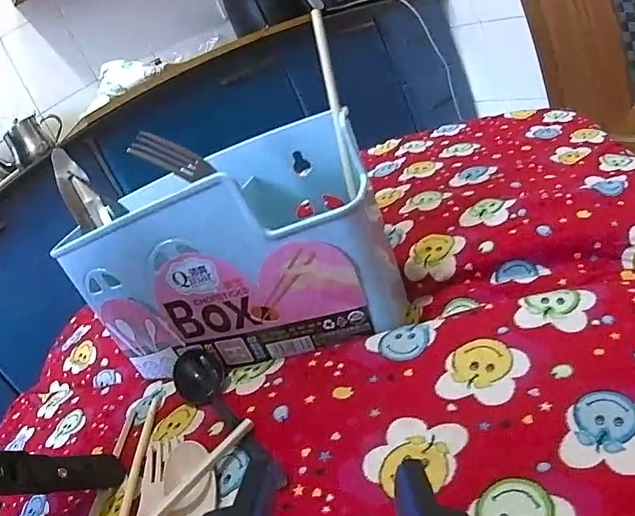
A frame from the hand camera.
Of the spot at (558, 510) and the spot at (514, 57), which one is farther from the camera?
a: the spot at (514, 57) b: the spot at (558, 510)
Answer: a
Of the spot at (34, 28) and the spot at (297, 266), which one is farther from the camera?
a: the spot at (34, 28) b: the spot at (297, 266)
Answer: a
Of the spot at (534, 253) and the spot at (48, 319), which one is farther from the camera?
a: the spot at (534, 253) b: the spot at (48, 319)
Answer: b
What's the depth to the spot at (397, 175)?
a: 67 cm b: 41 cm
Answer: b
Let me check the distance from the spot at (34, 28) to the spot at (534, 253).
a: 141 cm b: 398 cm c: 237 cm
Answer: a
